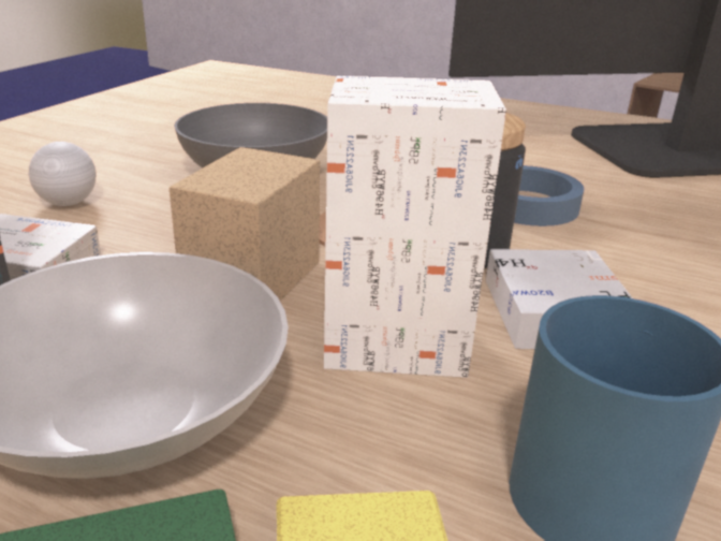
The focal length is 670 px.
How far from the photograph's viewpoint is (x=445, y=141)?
349mm

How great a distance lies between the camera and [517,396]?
0.41 meters

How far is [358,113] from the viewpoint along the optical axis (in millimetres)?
344

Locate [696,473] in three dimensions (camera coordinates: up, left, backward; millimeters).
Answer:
(-85, -141, -291)

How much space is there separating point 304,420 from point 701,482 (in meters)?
0.21

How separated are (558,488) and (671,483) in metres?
0.04

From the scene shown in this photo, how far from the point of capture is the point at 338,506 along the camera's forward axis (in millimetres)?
294

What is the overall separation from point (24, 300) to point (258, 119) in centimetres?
42.7

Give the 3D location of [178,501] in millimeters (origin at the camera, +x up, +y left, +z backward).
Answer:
(-101, 79, -290)

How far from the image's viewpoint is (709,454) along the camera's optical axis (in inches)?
14.60

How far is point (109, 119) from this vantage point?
883 mm

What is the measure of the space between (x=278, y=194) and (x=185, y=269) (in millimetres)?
79

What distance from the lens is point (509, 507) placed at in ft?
1.09

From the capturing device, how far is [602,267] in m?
0.49

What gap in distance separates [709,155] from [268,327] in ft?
2.06

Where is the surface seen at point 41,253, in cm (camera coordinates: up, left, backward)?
(1.2, 23.3, -48.1)

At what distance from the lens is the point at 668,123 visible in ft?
2.96

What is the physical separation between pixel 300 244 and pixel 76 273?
0.527ft
